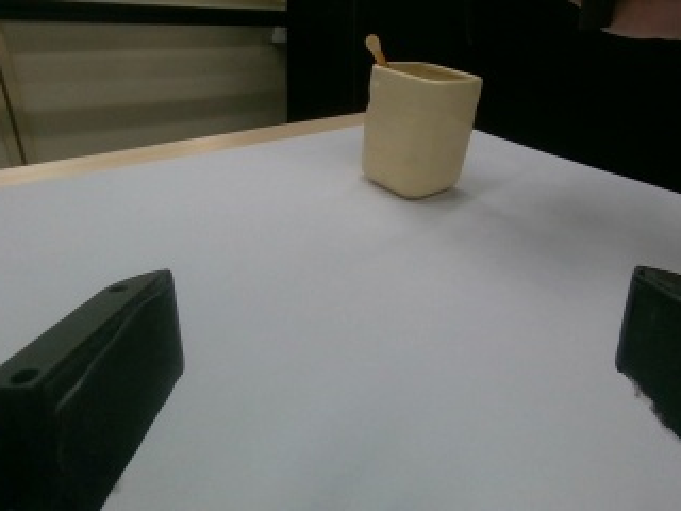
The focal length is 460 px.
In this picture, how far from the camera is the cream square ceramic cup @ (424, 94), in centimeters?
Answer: About 38.4 cm.
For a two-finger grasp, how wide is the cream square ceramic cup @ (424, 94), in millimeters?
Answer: About 95 mm.
